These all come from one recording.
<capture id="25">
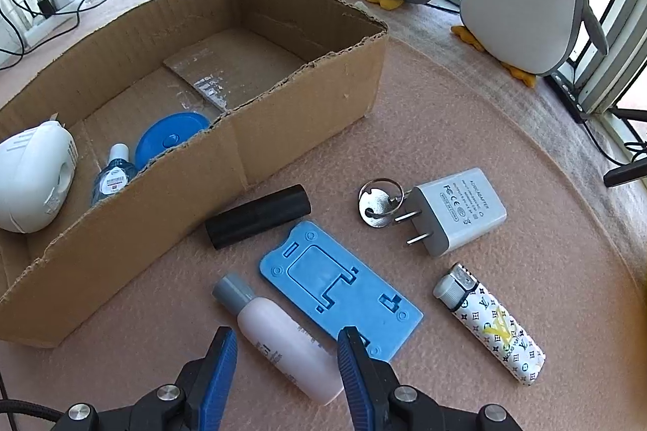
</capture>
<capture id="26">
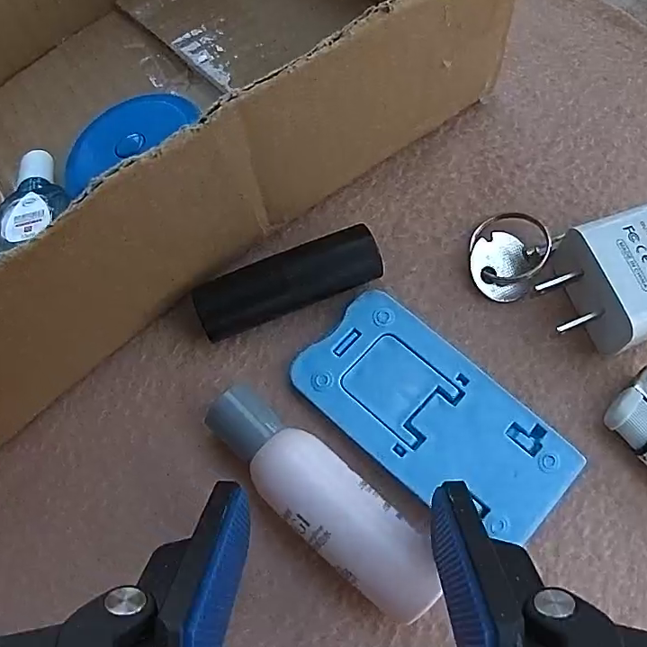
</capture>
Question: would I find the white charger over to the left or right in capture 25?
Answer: right

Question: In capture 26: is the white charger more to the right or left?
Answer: right

